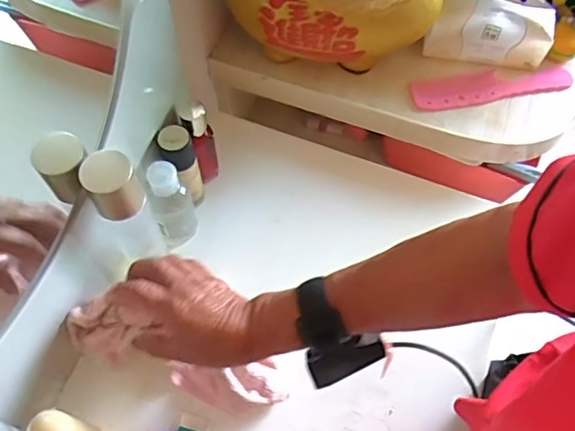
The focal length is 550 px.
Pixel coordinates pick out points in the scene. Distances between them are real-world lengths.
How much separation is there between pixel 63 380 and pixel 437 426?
1.191ft

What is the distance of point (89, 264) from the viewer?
51.1cm

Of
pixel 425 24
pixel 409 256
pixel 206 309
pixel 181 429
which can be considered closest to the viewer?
pixel 409 256

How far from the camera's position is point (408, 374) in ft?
1.793

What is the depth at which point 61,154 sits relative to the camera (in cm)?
44.0

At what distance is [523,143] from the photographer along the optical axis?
2.047 feet

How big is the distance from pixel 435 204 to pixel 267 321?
0.914 feet

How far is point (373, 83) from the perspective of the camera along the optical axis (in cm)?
66.7

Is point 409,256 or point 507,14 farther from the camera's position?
point 507,14

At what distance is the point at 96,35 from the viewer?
745 millimetres

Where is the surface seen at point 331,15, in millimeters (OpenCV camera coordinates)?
(43, -196, 538)

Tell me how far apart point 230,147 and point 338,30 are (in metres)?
0.188

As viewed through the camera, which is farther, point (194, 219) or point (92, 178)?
point (194, 219)

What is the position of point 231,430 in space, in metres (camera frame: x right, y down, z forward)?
(-0.053, 0.203, 0.521)

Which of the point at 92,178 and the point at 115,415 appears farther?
the point at 115,415

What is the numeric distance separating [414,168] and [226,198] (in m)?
0.285

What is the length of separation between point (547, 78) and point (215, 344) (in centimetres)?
51.3

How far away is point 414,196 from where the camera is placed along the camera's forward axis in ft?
2.107

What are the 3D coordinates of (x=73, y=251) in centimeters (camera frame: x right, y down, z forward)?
(-18.6, 3.1, 48.1)

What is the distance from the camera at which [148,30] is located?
1.588ft

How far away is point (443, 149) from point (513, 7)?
0.577ft

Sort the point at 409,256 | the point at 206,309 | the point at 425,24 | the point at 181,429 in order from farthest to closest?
the point at 425,24, the point at 181,429, the point at 206,309, the point at 409,256

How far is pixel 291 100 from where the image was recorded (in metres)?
0.682
